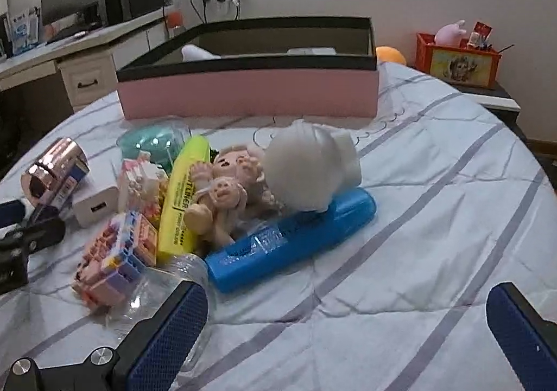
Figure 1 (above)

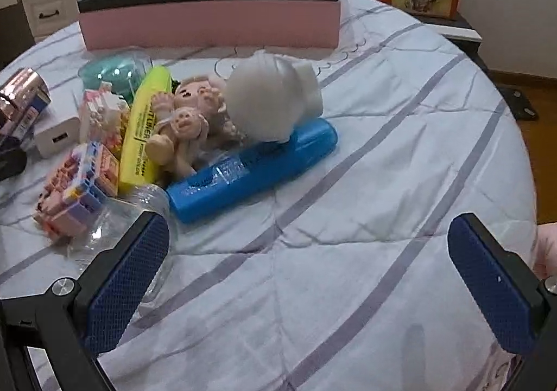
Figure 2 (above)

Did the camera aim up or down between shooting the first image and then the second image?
down
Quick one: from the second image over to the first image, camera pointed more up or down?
up
